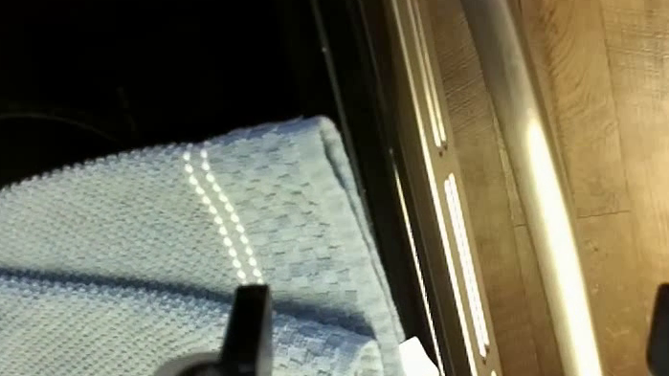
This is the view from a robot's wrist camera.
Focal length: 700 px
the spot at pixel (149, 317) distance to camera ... 337 mm
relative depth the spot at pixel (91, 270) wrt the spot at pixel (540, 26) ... -763 mm
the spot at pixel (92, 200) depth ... 350 mm
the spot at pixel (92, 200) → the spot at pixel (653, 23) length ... 974 mm
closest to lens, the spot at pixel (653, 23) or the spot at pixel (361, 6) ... the spot at pixel (361, 6)
